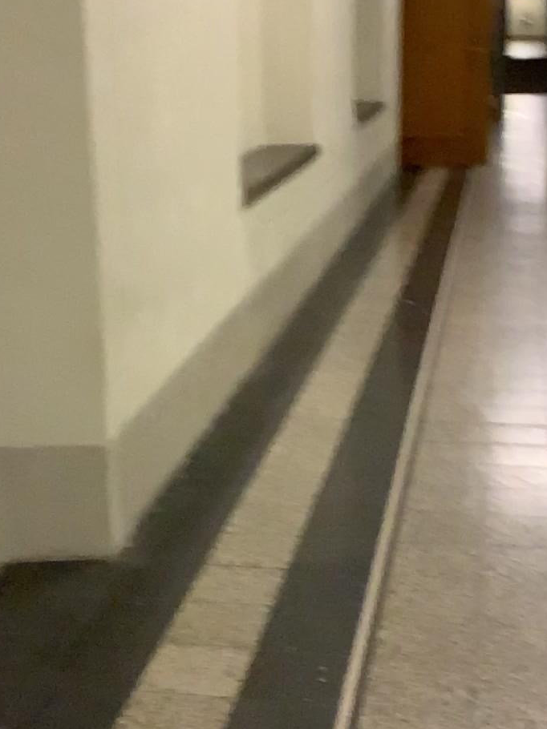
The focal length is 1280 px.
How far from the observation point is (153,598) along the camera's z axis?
2.94 metres

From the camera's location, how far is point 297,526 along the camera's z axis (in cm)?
336

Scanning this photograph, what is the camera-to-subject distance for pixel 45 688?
252 cm

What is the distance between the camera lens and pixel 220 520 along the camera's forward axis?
11.1 feet

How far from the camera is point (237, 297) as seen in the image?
14.6 feet

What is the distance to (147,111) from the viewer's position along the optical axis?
3.38 meters

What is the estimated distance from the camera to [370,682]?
2.54 metres

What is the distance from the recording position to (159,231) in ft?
11.6

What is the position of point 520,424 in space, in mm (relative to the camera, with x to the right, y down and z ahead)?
(792, 191, 4109)

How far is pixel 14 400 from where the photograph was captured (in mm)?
2996
